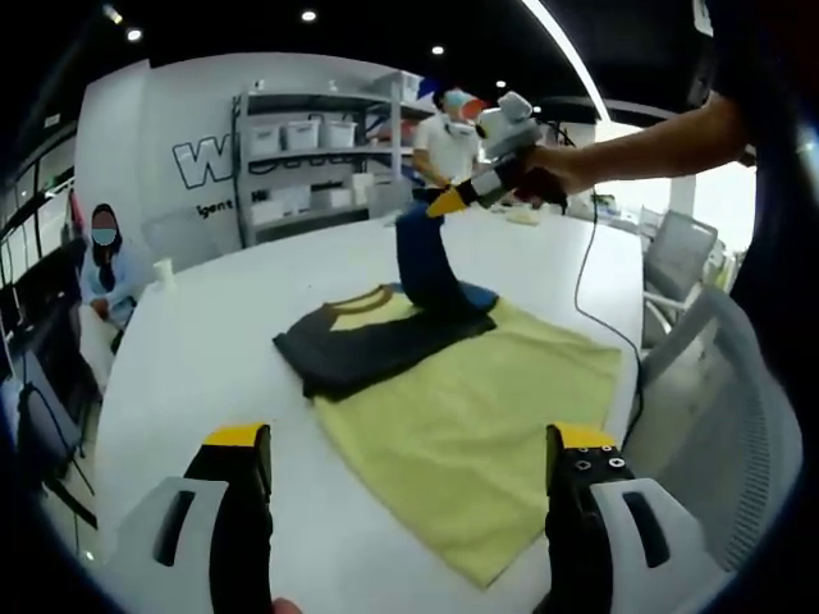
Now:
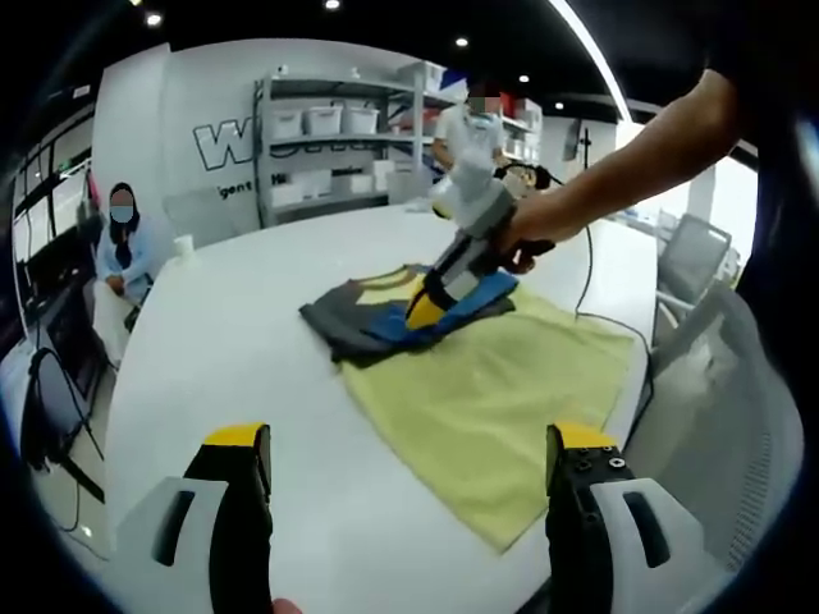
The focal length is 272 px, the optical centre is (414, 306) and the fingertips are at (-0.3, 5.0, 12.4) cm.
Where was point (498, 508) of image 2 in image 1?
[481, 546]
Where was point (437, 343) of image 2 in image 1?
[414, 370]
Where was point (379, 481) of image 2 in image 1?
[358, 521]
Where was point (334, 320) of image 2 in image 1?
[307, 349]
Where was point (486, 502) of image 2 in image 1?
[468, 541]
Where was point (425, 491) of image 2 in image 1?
[406, 533]
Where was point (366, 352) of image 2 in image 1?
[340, 384]
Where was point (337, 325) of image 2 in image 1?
[310, 355]
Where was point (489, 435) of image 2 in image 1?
[470, 469]
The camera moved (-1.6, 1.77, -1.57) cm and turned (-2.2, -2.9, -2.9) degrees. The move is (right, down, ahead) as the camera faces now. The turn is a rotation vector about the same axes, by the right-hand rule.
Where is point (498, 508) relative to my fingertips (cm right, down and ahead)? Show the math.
In image 1: (481, 546)
Lens distortion: too large to triangulate
Estimated depth: about 15.3 cm
Right of the camera: about 6.2 cm
Down from the camera: about 14.9 cm
Offset = (right, down, depth) - fingertips = (6.2, 14.9, 15.3) - (-0.3, 5.0, 12.4) = (6.5, 9.9, 2.9) cm
If I closed now, would that point be between the fingertips? no
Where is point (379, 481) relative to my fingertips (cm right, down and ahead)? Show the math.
In image 1: (358, 521)
Lens distortion: too large to triangulate
Estimated depth: about 17.7 cm
Right of the camera: about -2.7 cm
Down from the camera: about 13.5 cm
Offset = (right, down, depth) - fingertips = (-2.7, 13.5, 17.7) - (-0.3, 5.0, 12.4) = (-2.4, 8.5, 5.3) cm
If I closed now, would that point be between the fingertips? no
